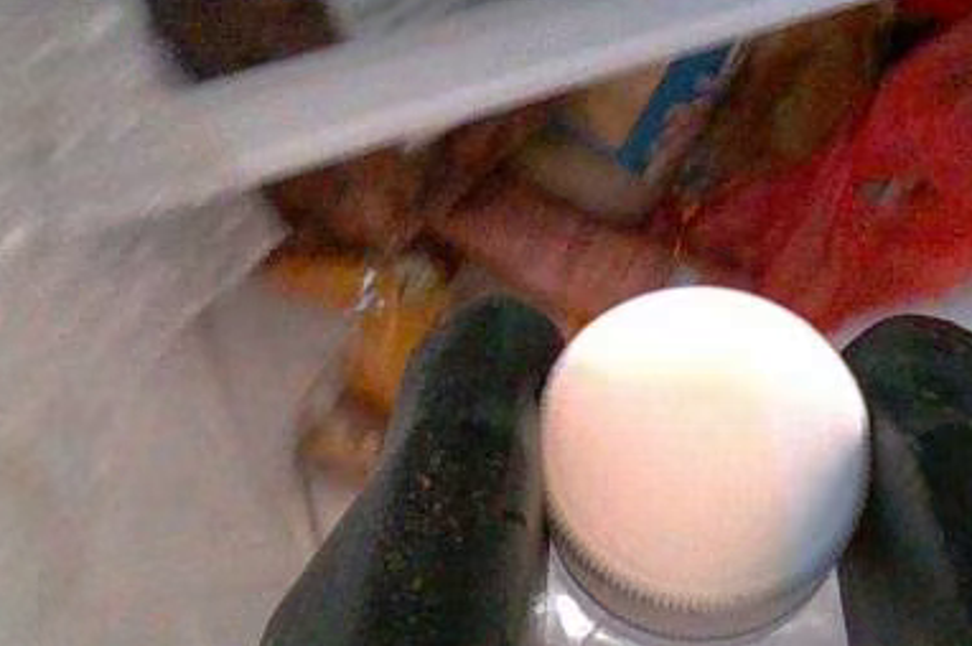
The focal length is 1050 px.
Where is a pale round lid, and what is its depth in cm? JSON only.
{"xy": [701, 415], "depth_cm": 8.5}
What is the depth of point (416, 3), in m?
0.336
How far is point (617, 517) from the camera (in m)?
0.082
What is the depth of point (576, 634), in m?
0.096
